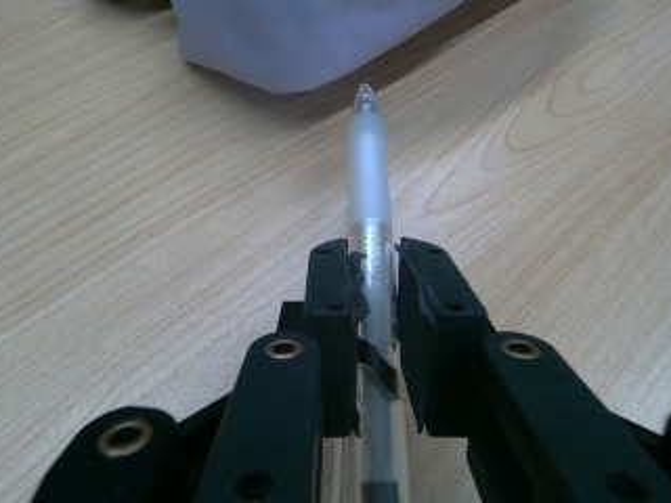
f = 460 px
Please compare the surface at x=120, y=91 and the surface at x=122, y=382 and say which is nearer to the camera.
The surface at x=122, y=382.
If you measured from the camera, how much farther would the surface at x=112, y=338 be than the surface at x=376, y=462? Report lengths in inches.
Just about 2.0 inches.
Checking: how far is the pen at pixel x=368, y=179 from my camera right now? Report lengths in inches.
Its depth is about 5.1 inches.
